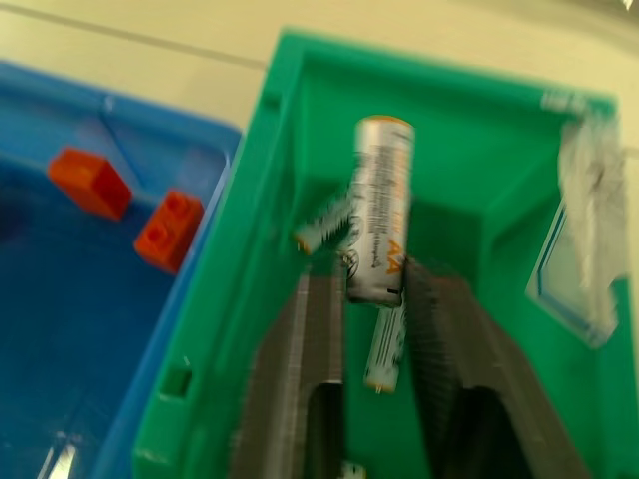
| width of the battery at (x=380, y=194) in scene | 1.5 cm. |
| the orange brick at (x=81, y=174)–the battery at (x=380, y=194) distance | 14.8 cm. |
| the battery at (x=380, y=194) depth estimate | 10.5 cm. |
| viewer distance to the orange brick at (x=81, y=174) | 18.0 cm. |
